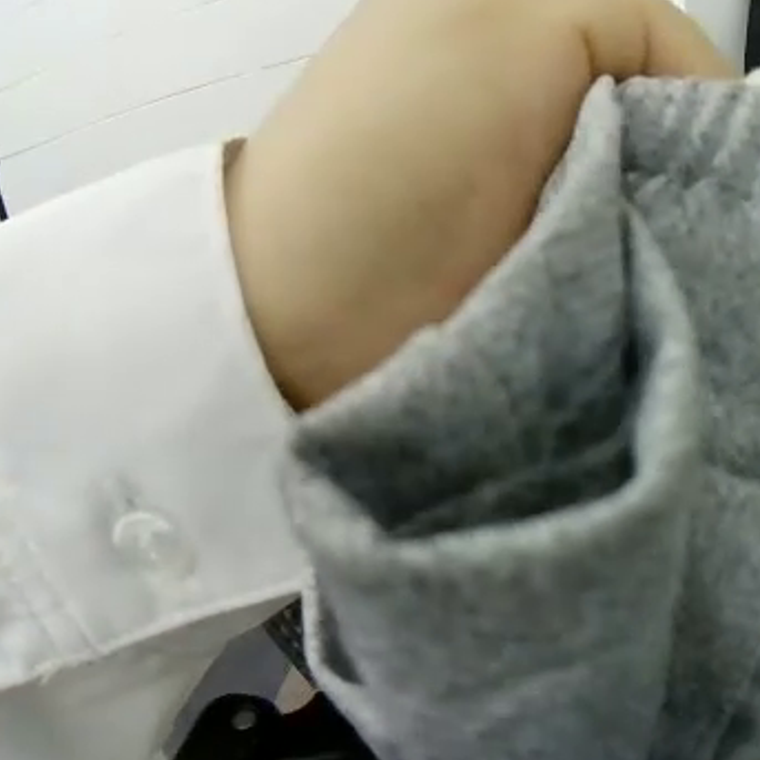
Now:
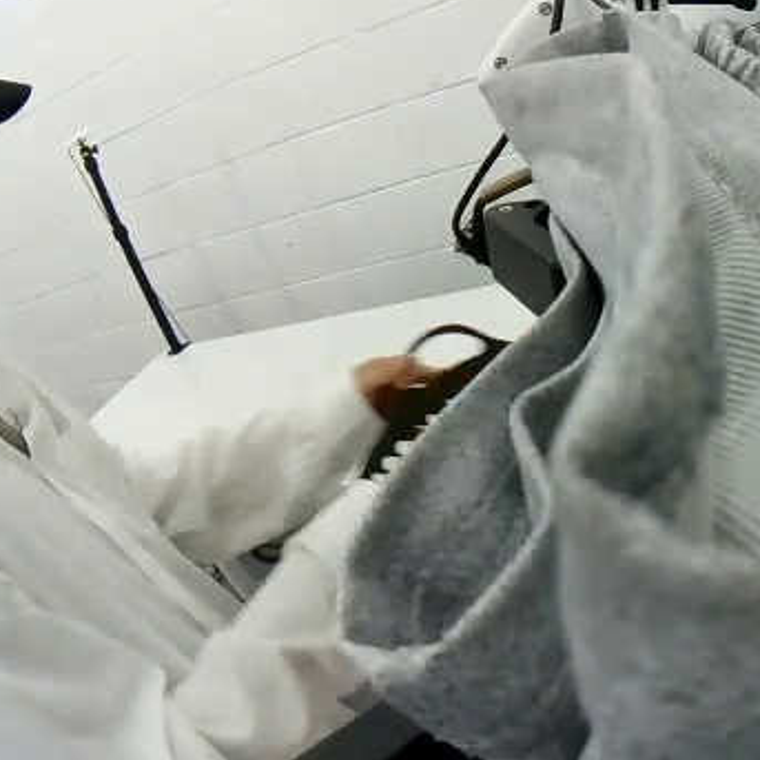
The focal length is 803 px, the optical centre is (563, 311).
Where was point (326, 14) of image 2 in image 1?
[231, 48]
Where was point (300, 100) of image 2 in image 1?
[198, 132]
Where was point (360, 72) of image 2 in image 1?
[258, 109]
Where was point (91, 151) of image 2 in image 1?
out of view
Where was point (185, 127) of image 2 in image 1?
[87, 148]
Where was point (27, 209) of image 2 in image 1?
out of view
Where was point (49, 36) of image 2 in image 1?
out of view
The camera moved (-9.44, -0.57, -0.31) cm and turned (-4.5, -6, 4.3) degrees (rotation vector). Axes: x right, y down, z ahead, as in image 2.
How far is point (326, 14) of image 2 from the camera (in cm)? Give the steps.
Match in image 1: (231, 48)
Lens distortion: too large to triangulate
Estimated depth ≈ 170.4 cm
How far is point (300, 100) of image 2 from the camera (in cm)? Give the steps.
Match in image 1: (198, 132)
Lens distortion: too large to triangulate
Estimated depth ≈ 182.0 cm
